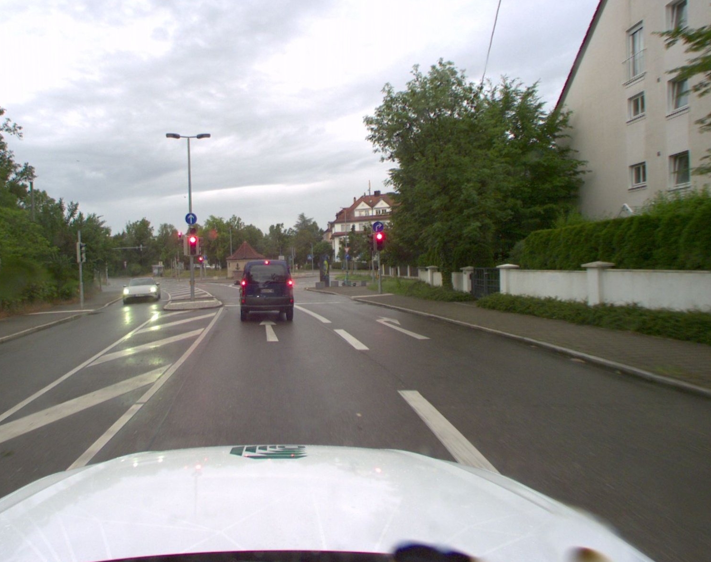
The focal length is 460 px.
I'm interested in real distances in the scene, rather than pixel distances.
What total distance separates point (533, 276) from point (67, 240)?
83.0 feet

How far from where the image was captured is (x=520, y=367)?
25.0ft

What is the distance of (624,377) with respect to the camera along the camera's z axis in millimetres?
7219

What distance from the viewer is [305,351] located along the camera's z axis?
8618 millimetres

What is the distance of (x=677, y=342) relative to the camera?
30.7 ft

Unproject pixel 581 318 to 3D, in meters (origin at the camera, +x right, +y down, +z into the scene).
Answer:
(4.97, 0.84, 11.93)

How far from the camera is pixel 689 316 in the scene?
9.58 metres

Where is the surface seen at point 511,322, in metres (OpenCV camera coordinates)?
(3.64, 1.00, 12.41)

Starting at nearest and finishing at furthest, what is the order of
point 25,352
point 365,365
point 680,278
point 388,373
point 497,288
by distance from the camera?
1. point 388,373
2. point 365,365
3. point 25,352
4. point 680,278
5. point 497,288

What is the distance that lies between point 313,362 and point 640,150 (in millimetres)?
18423

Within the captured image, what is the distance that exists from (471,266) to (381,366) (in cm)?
1225

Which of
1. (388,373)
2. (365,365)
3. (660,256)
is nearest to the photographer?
(388,373)

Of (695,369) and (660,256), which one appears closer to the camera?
(695,369)

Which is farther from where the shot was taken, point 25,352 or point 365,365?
point 25,352

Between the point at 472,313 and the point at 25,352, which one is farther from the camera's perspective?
the point at 472,313

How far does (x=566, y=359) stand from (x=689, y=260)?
422 centimetres

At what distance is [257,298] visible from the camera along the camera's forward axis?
13176 millimetres

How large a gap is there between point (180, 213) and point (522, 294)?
15.3 metres

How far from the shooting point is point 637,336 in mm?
10004

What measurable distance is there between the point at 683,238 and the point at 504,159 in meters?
9.24

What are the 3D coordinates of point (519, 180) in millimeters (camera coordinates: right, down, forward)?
(7058, -4489, 22667)

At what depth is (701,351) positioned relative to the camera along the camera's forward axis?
330 inches

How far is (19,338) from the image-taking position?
1118 centimetres
